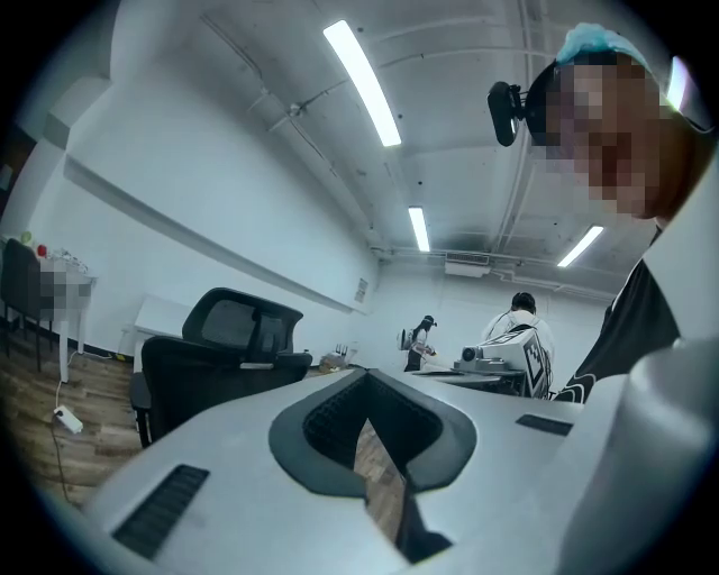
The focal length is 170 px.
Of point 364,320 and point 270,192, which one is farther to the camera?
point 364,320

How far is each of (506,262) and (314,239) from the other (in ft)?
12.139

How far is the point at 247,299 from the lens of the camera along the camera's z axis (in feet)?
1.230

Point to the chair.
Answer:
[214,361]

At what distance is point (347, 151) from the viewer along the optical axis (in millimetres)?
1968

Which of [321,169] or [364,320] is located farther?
[364,320]

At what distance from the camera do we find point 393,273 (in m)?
4.453

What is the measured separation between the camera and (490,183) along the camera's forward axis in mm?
1820

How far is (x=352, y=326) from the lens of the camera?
3.930 metres

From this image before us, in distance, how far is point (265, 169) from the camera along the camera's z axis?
1.640 meters

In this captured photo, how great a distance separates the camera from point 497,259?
2.915 m

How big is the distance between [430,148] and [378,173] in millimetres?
831

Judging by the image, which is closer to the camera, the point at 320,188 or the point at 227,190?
the point at 227,190

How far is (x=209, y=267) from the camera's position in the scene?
4.724 ft

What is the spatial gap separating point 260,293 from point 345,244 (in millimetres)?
1807

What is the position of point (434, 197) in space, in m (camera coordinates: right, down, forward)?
(1.166, -1.446, 2.429)

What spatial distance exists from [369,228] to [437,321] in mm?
2482

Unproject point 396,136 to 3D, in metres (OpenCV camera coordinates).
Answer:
(0.309, -1.360, 1.222)
